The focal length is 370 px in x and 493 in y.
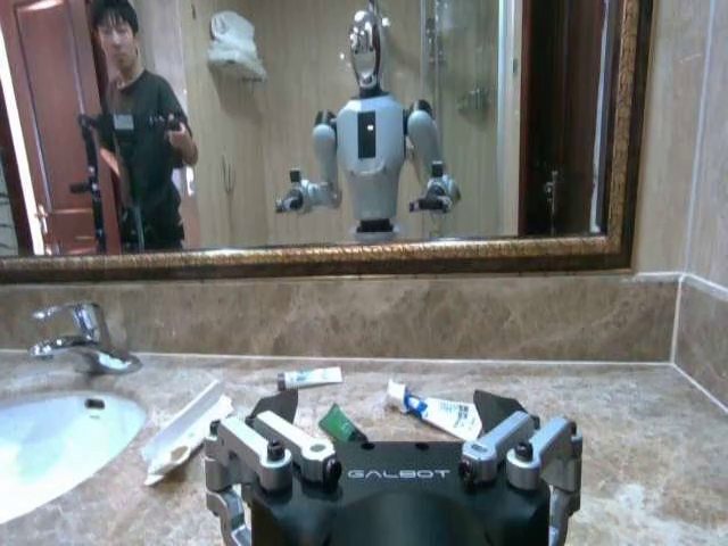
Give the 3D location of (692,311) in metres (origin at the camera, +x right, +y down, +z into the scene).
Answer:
(0.510, 0.035, 0.575)

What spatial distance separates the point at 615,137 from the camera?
0.571m

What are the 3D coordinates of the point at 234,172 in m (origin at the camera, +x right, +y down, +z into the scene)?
(-0.827, -0.514, 2.321)

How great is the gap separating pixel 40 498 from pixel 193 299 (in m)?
0.372

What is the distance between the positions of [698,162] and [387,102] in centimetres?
105.3

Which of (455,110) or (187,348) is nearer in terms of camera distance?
(187,348)

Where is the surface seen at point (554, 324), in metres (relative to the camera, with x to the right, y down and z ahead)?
(0.321, 0.055, 0.630)

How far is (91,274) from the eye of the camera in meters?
0.838

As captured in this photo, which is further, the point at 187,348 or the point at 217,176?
the point at 217,176

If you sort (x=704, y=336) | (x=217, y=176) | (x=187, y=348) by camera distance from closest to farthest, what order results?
(x=704, y=336)
(x=187, y=348)
(x=217, y=176)

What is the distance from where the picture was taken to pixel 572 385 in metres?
0.575

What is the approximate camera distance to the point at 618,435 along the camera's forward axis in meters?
0.478

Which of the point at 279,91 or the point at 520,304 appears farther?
the point at 279,91

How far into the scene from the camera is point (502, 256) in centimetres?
62.3

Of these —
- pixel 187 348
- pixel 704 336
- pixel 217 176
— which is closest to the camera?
pixel 704 336

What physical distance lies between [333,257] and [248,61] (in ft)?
7.039

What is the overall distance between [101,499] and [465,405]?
19.12 inches

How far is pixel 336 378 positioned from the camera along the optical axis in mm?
684

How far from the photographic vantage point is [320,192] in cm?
154.1

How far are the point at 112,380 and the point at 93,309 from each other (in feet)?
0.378

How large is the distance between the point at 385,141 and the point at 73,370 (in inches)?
44.88

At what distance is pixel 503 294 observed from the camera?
2.100 feet

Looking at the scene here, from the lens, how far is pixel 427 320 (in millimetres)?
694
